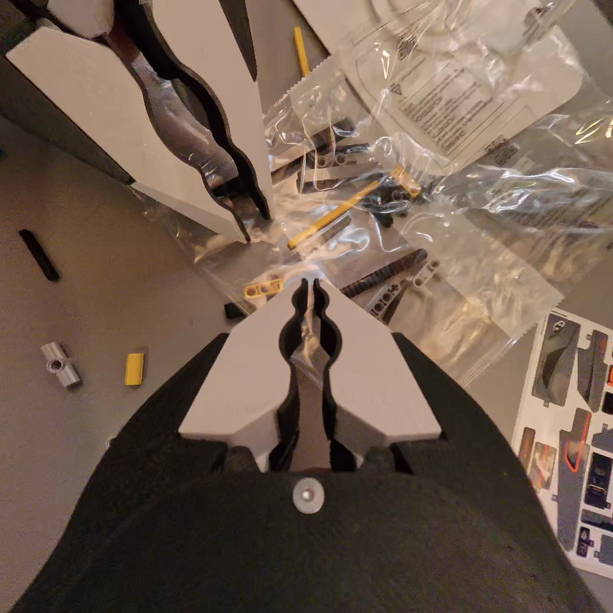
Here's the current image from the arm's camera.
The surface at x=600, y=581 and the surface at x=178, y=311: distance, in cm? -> Roughly 30.2 cm.
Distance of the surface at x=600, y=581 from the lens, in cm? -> Around 16.0 cm.
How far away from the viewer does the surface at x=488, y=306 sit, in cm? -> It's about 17.4 cm away.
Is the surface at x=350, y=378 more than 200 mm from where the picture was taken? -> no
